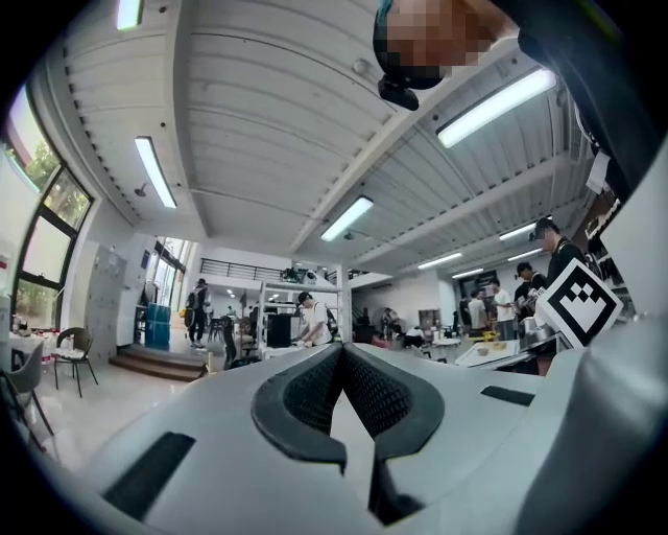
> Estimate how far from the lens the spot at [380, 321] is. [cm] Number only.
484.4
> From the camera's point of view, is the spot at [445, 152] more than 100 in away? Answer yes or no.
No.
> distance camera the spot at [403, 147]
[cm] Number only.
139.8
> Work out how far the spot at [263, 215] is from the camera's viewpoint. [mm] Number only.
2509
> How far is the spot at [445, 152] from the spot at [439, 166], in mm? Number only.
223
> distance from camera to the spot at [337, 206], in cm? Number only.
238.2
